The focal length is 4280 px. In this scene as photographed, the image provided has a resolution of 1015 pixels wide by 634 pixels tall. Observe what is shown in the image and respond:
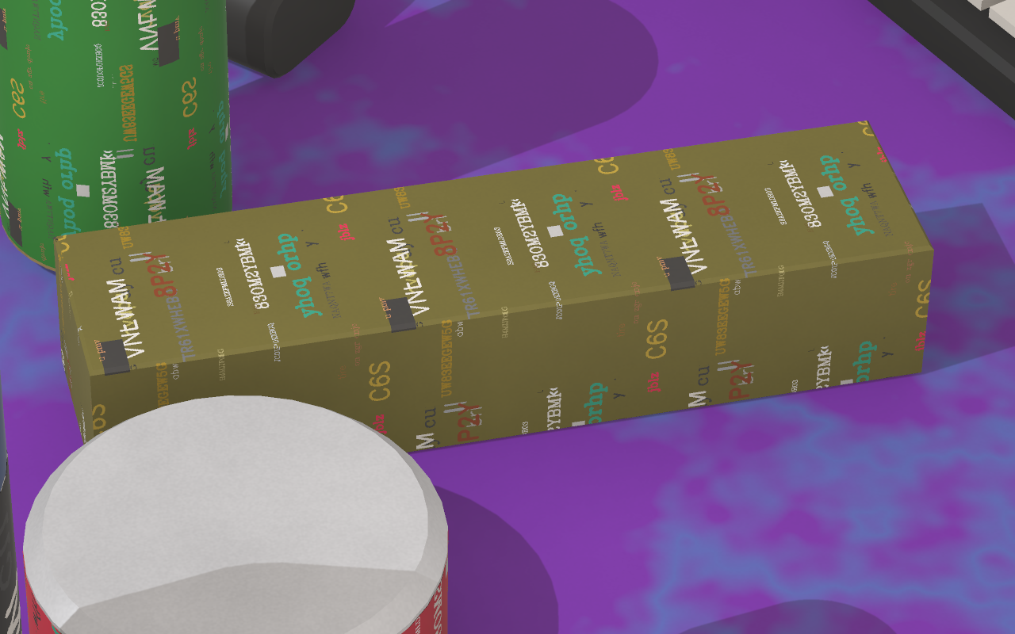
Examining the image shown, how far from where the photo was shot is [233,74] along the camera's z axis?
3.359ft

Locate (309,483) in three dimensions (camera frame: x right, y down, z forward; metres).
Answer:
(-0.040, 0.034, 0.863)

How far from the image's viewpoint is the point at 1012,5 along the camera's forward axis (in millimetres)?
1021

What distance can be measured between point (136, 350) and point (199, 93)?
74 mm

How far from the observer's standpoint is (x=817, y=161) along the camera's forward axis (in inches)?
37.11

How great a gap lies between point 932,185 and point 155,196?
18.4cm

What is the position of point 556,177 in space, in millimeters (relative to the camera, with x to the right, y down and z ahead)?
(11, -31, 937)

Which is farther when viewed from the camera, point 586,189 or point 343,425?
point 586,189

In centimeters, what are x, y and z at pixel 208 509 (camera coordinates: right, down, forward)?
(-6.0, 3.9, 85.6)

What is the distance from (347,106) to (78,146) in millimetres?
99

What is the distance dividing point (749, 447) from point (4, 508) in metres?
0.227

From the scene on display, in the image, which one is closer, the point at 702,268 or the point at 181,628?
the point at 181,628

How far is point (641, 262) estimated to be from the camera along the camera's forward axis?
915mm

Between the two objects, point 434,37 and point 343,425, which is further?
point 434,37

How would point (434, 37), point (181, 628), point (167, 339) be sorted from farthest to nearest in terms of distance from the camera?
point (434, 37) → point (167, 339) → point (181, 628)

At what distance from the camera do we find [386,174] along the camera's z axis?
3.266ft

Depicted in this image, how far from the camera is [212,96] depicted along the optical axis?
37.14 inches

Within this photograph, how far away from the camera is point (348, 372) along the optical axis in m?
0.902

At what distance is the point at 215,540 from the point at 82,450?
38 millimetres

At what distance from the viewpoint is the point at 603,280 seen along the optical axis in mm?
910

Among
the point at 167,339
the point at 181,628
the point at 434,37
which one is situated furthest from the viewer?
the point at 434,37

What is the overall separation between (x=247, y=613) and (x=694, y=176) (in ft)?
0.540

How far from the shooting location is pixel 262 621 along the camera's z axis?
832 millimetres
